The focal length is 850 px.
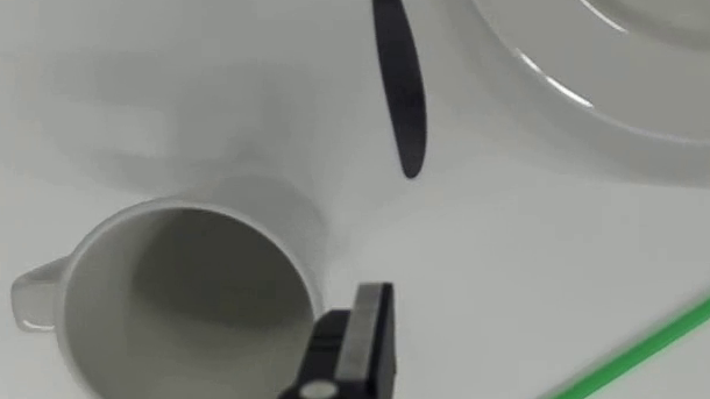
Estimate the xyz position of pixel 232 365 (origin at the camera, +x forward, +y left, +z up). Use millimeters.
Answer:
(382, 53, -73)

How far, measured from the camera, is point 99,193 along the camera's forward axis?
0.392 metres

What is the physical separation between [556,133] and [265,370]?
0.165 metres

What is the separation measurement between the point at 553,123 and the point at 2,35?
0.769 ft

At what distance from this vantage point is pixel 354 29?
36.5cm

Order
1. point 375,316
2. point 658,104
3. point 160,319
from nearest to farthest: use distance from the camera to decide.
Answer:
point 375,316 < point 658,104 < point 160,319

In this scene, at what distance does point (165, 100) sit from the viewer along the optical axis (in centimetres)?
37.9

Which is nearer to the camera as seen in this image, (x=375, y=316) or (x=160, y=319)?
(x=375, y=316)

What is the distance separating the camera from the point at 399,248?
0.385m

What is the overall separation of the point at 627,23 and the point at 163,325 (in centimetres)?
23.3

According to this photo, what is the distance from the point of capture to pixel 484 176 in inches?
14.73

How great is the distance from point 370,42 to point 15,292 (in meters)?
0.192

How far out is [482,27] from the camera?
35.9 centimetres

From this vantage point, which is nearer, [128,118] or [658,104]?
[658,104]

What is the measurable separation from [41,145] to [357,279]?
5.81 inches

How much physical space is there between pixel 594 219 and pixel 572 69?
2.83 inches

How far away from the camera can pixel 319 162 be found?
38.0 cm

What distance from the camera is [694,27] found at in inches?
13.51

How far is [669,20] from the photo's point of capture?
34.3 cm

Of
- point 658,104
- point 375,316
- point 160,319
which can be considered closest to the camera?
point 375,316

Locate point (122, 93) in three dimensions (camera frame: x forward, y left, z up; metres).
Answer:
(0.380, 0.097, 0.045)

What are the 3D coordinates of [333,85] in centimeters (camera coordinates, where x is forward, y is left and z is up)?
(37.1, 0.8, 4.9)

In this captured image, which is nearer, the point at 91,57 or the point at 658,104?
the point at 658,104
